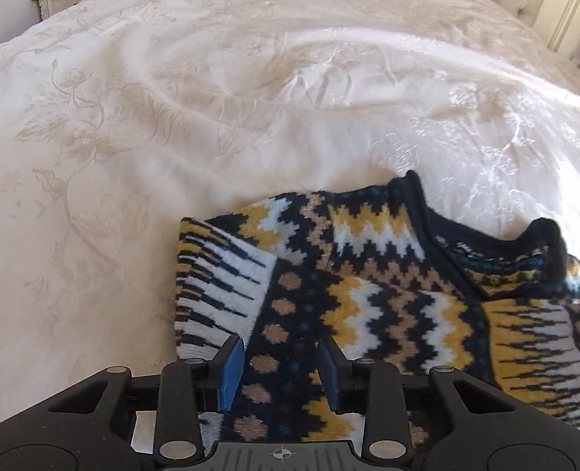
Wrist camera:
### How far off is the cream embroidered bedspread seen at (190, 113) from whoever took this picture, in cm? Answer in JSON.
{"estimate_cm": 28.8}

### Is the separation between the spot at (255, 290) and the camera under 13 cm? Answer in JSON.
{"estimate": false}

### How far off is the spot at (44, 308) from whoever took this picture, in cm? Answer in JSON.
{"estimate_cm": 16.8}

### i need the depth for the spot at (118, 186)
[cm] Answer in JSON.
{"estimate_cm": 23.0}

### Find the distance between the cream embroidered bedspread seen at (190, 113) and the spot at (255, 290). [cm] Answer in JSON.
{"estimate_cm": 17.7}

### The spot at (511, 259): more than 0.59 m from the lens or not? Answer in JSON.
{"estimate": false}

